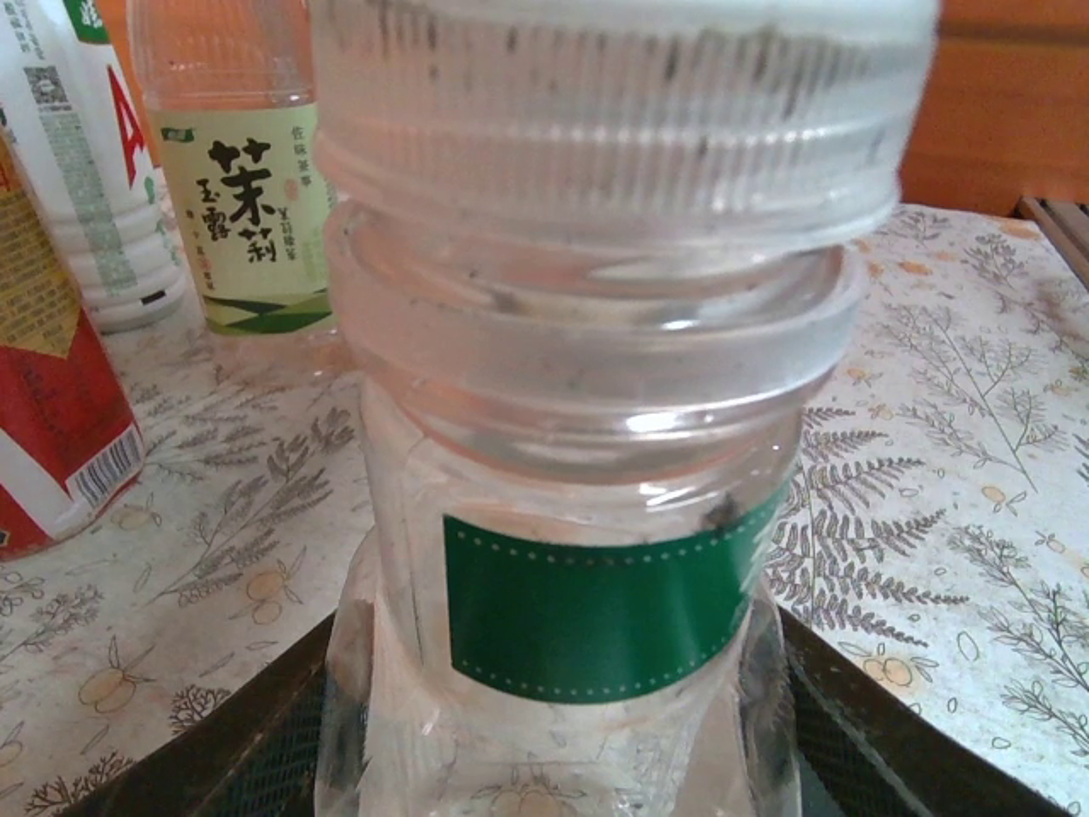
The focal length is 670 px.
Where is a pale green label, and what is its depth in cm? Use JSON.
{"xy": [256, 203], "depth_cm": 24.5}
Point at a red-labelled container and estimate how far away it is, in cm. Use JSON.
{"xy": [70, 434], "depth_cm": 20.7}
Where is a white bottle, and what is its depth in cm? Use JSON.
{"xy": [80, 143], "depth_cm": 28.5}
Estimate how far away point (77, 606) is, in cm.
19.7
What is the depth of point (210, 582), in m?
0.206
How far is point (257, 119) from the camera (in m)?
0.230
